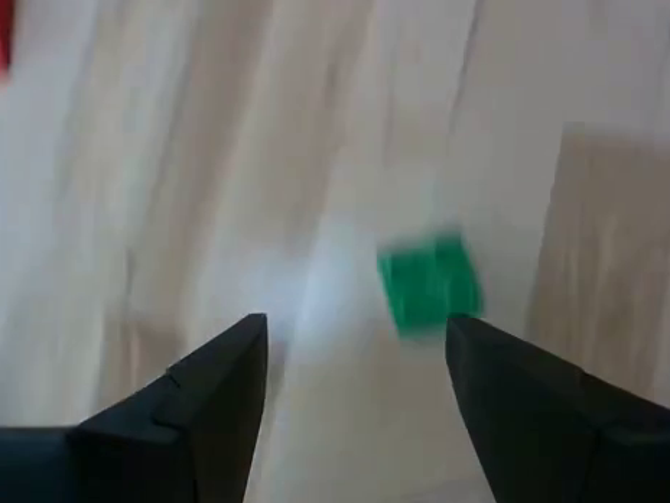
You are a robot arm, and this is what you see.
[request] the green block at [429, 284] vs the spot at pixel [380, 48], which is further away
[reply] The spot at pixel [380, 48]
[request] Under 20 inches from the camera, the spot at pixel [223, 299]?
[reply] Yes
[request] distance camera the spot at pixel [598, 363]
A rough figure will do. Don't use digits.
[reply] Seven inches
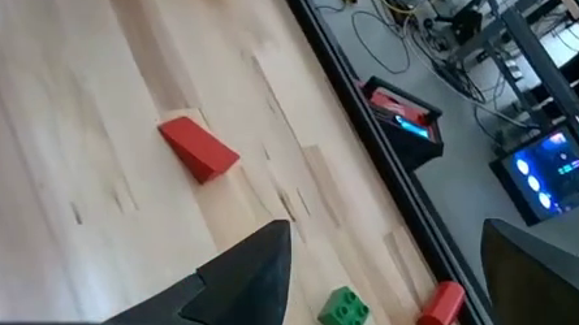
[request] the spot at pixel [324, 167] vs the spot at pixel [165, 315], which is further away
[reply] The spot at pixel [324, 167]
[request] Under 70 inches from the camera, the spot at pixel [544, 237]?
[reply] No
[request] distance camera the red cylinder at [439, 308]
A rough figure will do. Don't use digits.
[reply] Sixteen inches
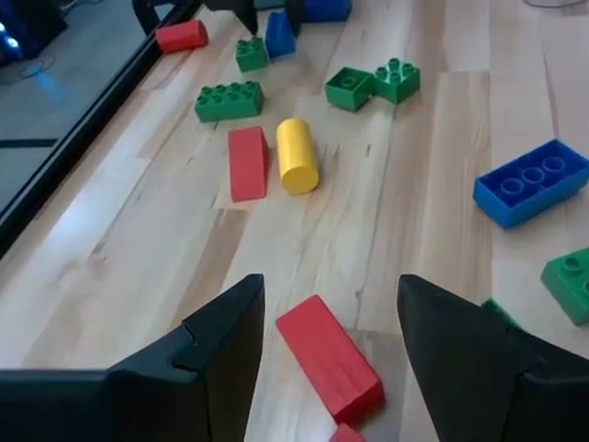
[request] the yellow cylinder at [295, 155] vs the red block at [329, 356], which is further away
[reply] The yellow cylinder
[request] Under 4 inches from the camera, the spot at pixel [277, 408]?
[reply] No
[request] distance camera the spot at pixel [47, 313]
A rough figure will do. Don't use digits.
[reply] Twelve inches
